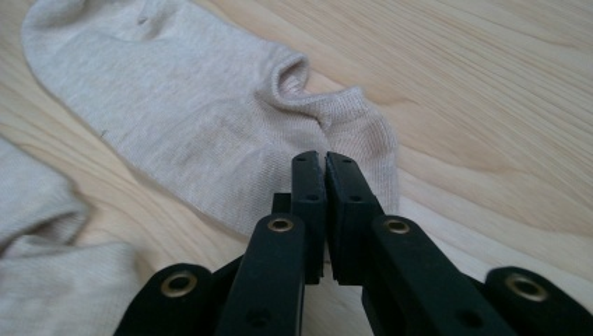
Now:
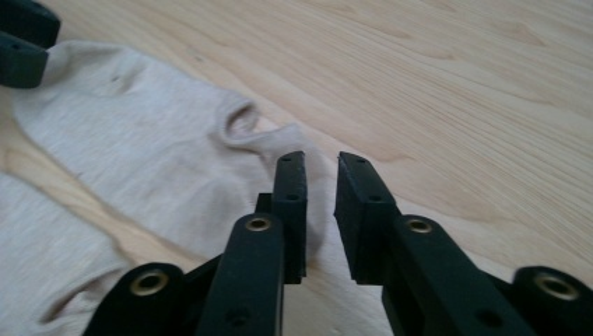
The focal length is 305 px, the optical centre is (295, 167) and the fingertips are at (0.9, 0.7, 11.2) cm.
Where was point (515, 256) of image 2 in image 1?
[523, 210]
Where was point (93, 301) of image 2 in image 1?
[40, 245]
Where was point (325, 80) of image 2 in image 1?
[319, 14]
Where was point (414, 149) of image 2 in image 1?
[417, 92]
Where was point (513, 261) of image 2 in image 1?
[522, 214]
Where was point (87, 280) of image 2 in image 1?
[34, 222]
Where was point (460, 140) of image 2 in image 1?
[470, 84]
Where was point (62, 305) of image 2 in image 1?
[4, 248]
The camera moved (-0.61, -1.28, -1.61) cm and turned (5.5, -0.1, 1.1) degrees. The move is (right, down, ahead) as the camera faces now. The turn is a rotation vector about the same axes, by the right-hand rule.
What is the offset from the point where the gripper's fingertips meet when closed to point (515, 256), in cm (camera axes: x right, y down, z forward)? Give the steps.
Match in image 1: (523, 210)
Lens distortion: small
Corrected for the turn = (523, 210) rotated by (-5.5, 0.1, -1.1) degrees = (529, 236)
Disparity in y = 236 - 256 = -20 px
Pixels from centre = 236 - 167 = 69 px
Depth = (focal length * move down - pixels from centre * move ahead) / disparity = (305 * (-1.28) - 69 * (-1.61)) / (-20) = (-390.4 - (-111.09)) / (-20) = -279.31 / (-20) = 14.0 cm
Right of the camera = (x - centre x) * depth / focal length = (515 - 295) * 14.0 / 305 = 10.1 cm
Down from the camera = (y - centre y) * depth / focal length = (256 - 167) * 14.0 / 305 = 4.1 cm
Offset = (right, down, depth) - fingertips = (10.1, 4.1, 14.0) - (0.9, 0.7, 11.2) = (9.2, 3.4, 2.8) cm
Between the fingers? no
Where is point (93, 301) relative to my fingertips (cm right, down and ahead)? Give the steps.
Match in image 1: (40, 245)
Lens distortion: small
Corrected for the turn = (40, 245) rotated by (-5.5, 0.1, -1.1) degrees = (35, 282)
Disparity in x = 35 - 93 = -58 px
Pixels from centre = 35 - 295 = -260 px
Depth = (focal length * move right - pixels from centre * move ahead) / disparity = (305 * (-0.61) - (-260) * (-1.61)) / (-58) = (-186.05 - 418.6) / (-58) = -604.65 / (-58) = 10.4 cm
Right of the camera = (x - centre x) * depth / focal length = (93 - 295) * 10.4 / 305 = -6.9 cm
Down from the camera = (y - centre y) * depth / focal length = (301 - 167) * 10.4 / 305 = 4.6 cm
Offset = (right, down, depth) - fingertips = (-6.9, 4.6, 10.4) - (0.9, 0.7, 11.2) = (-7.8, 3.9, -0.8) cm
Between the fingers? no
